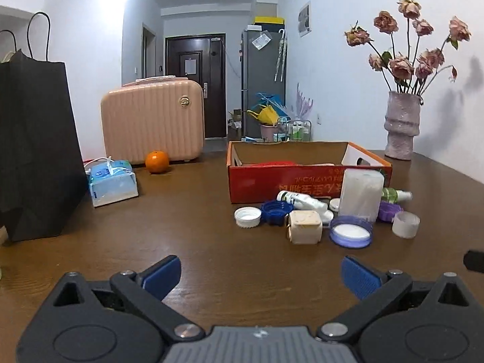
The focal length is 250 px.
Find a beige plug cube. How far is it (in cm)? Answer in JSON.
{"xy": [304, 227], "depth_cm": 32.5}
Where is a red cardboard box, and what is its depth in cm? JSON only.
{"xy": [283, 181], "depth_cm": 43.9}
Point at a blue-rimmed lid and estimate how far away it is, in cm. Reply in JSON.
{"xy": [351, 231], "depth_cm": 35.1}
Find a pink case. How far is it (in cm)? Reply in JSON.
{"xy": [152, 122], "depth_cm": 61.7}
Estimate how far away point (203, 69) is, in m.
4.248
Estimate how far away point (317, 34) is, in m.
1.834
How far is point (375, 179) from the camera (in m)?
0.355
